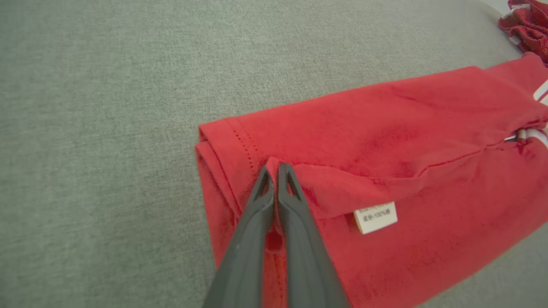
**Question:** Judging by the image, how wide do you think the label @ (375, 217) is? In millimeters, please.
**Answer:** Approximately 12 mm.

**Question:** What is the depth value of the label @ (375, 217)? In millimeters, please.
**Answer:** Approximately 106 mm.

